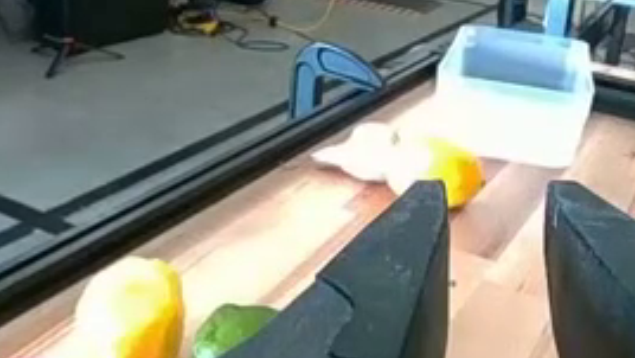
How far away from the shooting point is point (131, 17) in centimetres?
389.5

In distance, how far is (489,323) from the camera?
0.42 meters

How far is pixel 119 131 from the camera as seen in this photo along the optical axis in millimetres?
2869

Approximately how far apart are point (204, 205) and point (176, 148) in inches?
89.68

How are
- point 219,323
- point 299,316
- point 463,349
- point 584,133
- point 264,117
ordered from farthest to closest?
point 264,117 > point 584,133 > point 463,349 > point 219,323 > point 299,316

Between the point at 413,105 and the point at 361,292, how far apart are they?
0.65 meters

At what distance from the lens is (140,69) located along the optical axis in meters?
3.52

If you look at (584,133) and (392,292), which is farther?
(584,133)

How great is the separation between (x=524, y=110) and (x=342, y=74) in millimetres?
191

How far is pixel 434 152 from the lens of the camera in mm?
514

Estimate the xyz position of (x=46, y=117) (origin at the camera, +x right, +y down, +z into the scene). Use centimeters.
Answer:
(-96.7, -23.4, 294.7)

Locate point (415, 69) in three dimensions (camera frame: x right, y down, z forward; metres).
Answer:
(0.101, -0.110, 0.768)

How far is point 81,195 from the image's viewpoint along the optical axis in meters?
2.42

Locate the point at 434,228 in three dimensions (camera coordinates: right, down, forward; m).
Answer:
(0.014, 0.006, 0.088)

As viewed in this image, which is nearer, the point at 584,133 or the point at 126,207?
the point at 126,207

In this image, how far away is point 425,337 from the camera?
69 mm

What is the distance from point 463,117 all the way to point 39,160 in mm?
2253

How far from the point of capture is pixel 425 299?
7.2 centimetres

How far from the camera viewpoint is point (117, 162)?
103.84 inches

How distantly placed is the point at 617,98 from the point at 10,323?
22.31 inches

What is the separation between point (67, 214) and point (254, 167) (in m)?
1.86

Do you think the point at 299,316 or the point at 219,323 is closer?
the point at 299,316

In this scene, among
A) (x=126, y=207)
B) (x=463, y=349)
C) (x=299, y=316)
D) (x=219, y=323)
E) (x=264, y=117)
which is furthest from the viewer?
(x=264, y=117)
